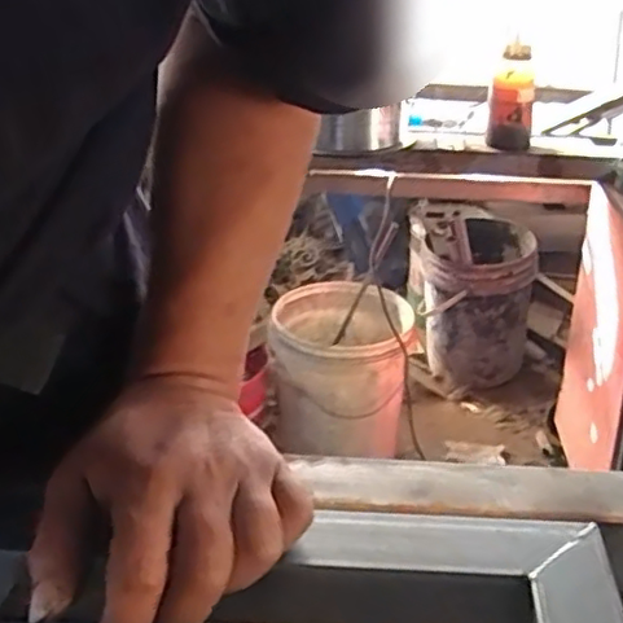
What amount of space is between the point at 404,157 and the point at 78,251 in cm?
110.9

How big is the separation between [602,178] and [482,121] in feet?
4.470

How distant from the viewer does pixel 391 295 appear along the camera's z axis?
173.8 centimetres

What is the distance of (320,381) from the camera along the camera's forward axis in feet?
5.134

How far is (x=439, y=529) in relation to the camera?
38.9 cm

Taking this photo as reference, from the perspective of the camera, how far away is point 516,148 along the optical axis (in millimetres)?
1364

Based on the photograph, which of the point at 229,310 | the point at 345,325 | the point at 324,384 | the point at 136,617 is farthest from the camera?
the point at 345,325

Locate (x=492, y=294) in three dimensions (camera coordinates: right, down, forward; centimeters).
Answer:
(45.9, -4.2, 191.9)

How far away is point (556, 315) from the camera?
231.9 cm

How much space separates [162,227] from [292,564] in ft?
0.601

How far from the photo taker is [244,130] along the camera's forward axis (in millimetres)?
409

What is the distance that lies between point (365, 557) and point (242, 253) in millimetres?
168

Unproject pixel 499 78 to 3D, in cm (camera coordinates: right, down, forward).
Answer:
(34.6, -43.1, 136.9)

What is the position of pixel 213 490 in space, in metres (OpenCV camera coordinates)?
(-0.043, 0.079, 0.359)

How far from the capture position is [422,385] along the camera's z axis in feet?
6.749

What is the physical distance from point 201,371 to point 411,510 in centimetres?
13.0

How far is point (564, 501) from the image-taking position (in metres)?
0.406

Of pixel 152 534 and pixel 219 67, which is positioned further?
pixel 219 67

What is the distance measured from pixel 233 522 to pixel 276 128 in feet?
0.651

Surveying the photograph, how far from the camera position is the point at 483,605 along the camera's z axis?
36.9cm

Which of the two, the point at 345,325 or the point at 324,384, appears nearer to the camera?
the point at 324,384

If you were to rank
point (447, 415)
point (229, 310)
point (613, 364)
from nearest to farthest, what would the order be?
point (229, 310) → point (613, 364) → point (447, 415)
